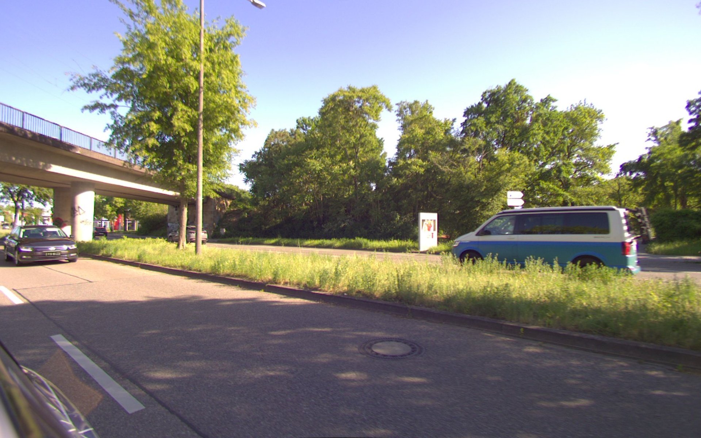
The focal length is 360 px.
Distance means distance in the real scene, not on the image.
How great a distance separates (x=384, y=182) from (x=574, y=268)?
2782cm

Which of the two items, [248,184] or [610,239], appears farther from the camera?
[248,184]

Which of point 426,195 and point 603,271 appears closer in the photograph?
point 603,271

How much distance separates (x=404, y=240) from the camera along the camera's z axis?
104ft

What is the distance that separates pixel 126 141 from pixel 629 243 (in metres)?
17.6

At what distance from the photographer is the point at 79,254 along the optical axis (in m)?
18.5

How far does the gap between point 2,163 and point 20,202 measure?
2922cm

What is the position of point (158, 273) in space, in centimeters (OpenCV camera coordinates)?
(-593, 172, 1158)

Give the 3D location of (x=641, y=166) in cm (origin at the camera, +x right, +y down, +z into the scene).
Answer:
(3746, -623, 4599)

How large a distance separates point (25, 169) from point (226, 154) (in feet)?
38.3

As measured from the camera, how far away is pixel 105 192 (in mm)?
30038

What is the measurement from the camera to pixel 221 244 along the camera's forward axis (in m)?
38.6

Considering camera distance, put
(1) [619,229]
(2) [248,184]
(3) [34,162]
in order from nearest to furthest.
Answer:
(1) [619,229] < (3) [34,162] < (2) [248,184]

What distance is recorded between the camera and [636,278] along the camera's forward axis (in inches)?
295

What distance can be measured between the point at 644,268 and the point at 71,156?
87.0ft

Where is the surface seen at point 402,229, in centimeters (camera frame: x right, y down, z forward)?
(508, 100, 3195)

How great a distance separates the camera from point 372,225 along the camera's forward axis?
3390cm

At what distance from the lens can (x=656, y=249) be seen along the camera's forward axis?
8.26 metres

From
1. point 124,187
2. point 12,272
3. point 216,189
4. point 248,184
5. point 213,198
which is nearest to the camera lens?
point 12,272

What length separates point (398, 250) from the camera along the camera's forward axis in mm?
24178

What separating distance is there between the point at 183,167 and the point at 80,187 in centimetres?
1516

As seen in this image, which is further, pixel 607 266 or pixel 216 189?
pixel 216 189

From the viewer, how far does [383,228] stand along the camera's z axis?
32.7 metres
